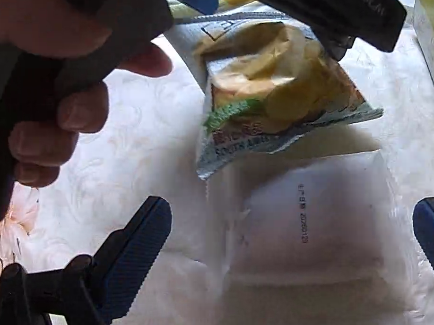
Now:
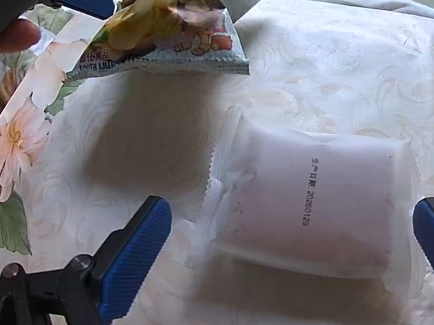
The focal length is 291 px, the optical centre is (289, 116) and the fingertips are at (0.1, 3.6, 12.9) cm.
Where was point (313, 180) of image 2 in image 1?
[303, 203]
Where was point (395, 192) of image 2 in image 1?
[376, 198]
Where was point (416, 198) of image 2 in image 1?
[395, 199]
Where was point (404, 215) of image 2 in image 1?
[388, 216]
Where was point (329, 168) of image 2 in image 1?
[314, 190]
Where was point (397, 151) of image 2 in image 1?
[370, 162]
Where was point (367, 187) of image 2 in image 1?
[350, 199]
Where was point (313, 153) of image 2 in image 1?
[297, 180]
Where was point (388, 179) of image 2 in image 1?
[368, 188]
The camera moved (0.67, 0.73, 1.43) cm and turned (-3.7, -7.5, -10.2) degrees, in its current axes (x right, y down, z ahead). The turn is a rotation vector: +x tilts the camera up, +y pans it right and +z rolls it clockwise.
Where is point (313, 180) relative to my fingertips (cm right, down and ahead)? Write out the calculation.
Match in image 1: (303, 203)
Lens distortion: too large to triangulate
Estimated depth ≈ 11.2 cm
Right of the camera = (x − centre x) × depth ÷ focal length = (313 − 289) × 11.2 ÷ 291 = 0.9 cm
Down from the camera = (y − centre y) × depth ÷ focal length = (180 − 116) × 11.2 ÷ 291 = 2.5 cm
From the fingertips = (right, down, depth) − fingertips = (0.9, 2.5, 11.2) − (0.1, 3.6, 12.9) = (0.8, -1.1, -1.7) cm
Between the fingers? maybe
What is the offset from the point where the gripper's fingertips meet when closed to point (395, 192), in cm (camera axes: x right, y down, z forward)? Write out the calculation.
Match in image 1: (376, 198)
Lens distortion: too large to triangulate
Estimated depth ≈ 11.0 cm
Right of the camera ≈ 4.3 cm
Down from the camera ≈ 3.1 cm
From the fingertips = (right, down, depth) − fingertips = (4.3, 3.1, 11.0) − (0.1, 3.6, 12.9) = (4.2, -0.5, -1.9) cm
Between the fingers? maybe
